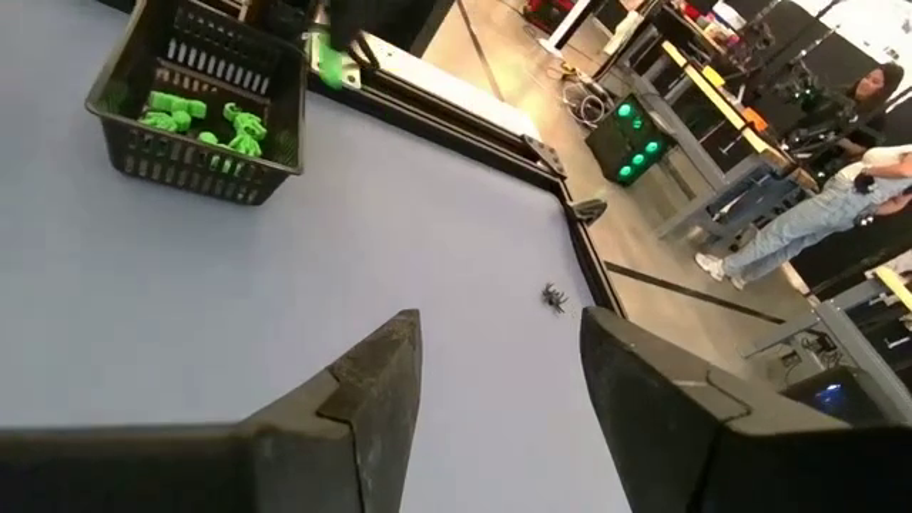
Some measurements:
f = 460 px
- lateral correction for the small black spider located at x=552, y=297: Right
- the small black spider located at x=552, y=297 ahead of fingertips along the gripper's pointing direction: 31.8 centimeters
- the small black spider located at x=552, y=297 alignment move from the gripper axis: 8.6 centimeters right and 14.5 centimeters down
